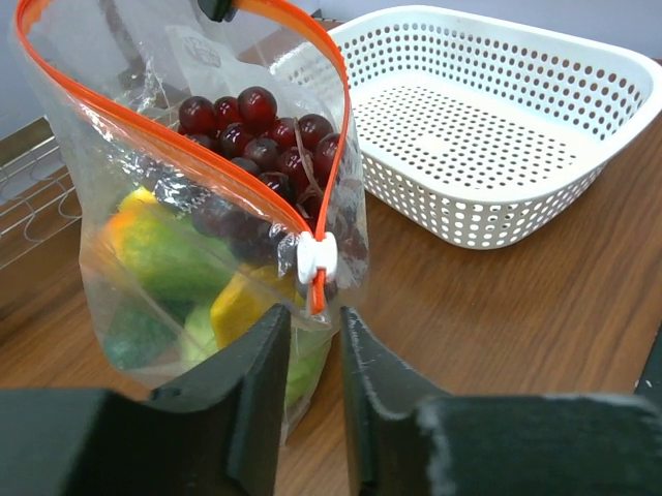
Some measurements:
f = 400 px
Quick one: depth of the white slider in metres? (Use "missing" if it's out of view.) 0.134 meters.
